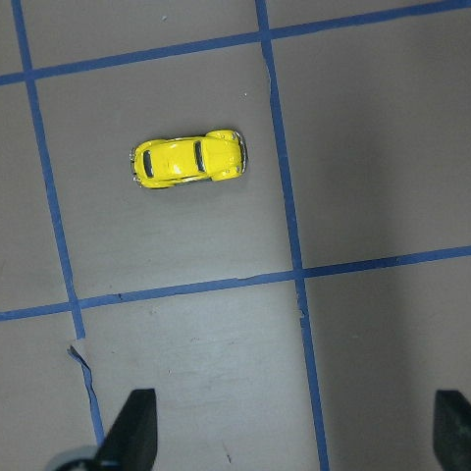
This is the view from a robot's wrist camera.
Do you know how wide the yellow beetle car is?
4.1 centimetres

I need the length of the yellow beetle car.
11.4 centimetres

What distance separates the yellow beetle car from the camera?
43.2 centimetres

